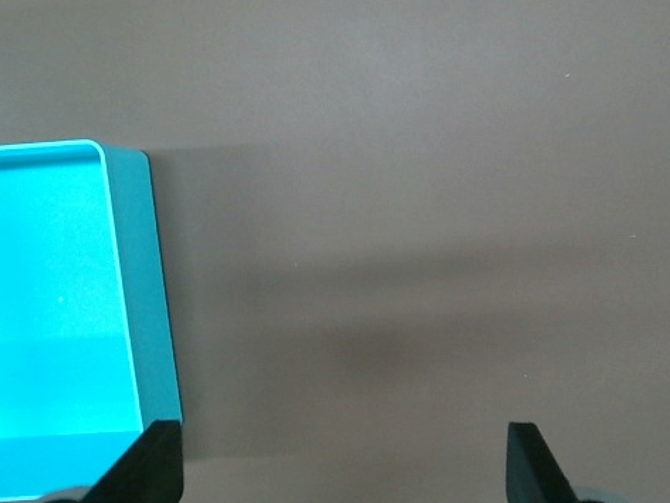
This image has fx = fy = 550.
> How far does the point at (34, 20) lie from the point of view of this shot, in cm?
about 55.6 centimetres
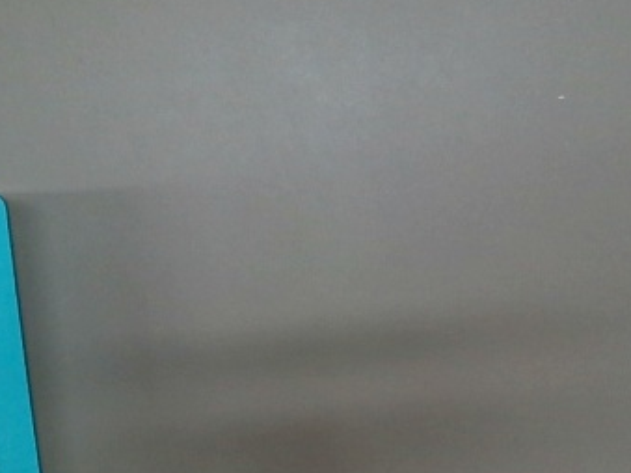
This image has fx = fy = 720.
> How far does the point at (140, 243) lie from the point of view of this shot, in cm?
about 55.3 centimetres
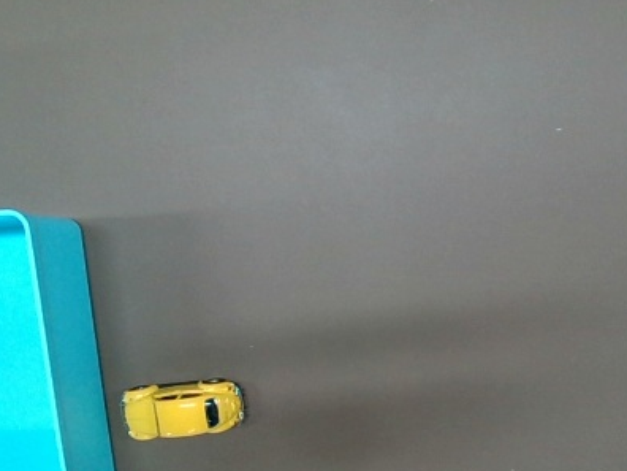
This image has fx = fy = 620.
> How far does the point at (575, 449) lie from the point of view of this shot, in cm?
about 53.5 centimetres
